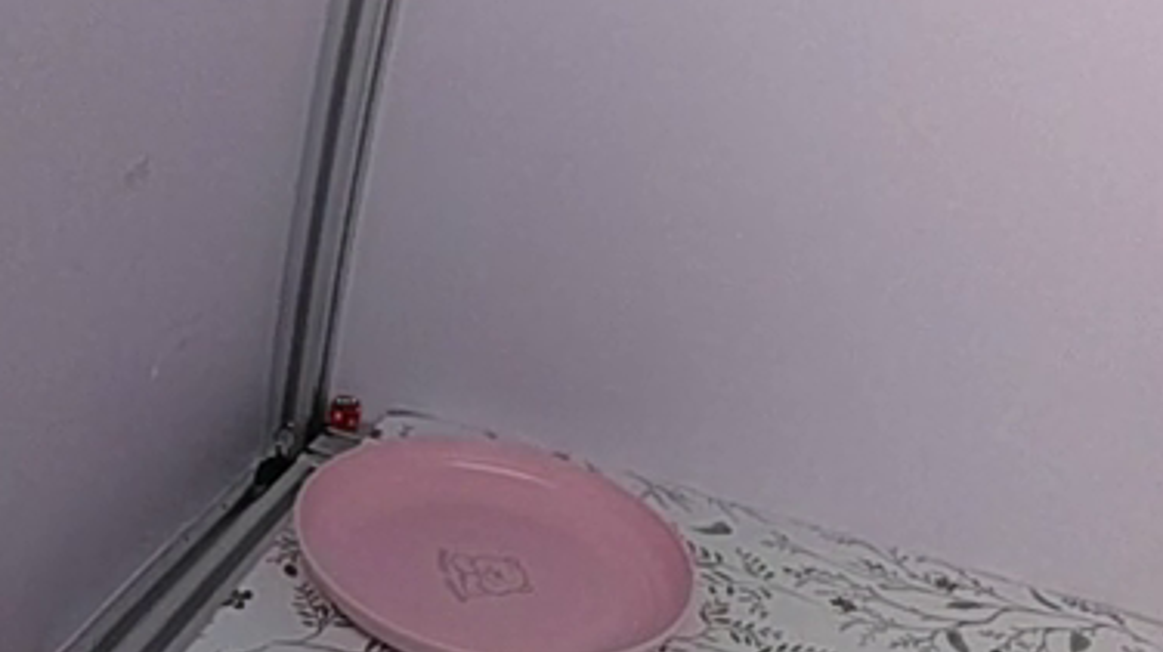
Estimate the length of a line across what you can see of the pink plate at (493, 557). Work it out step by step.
Actual size ≈ 19.5 cm
Opposite edges: (297, 528), (693, 594)
Apparent size = √((693 − 297)² + (594 − 528)²) = 401 px
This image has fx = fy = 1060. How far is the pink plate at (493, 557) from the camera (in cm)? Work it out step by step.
Depth = focal length × actual size ÷ apparent size = 1060 × 19.5 ÷ 401 = 51.5 cm
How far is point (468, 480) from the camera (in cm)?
58.1
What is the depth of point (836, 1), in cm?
54.0
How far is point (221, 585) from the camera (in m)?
0.490
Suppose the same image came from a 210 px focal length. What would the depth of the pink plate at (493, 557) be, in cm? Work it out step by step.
Depth = focal length × actual size ÷ apparent size = 210 × 19.5 ÷ 401 = 10.2 cm
